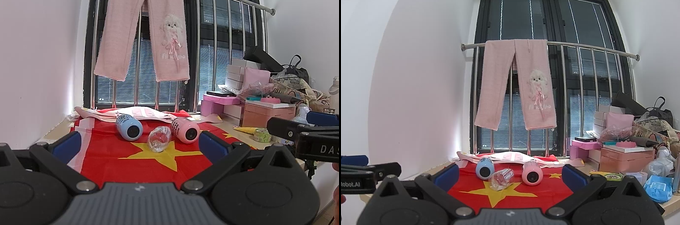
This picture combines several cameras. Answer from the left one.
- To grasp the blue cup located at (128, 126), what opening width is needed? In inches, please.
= 3.1
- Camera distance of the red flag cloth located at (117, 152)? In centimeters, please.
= 51.5
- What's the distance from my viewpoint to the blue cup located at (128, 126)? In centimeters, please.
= 61.2
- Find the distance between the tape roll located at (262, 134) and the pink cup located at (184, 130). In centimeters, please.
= 31.7
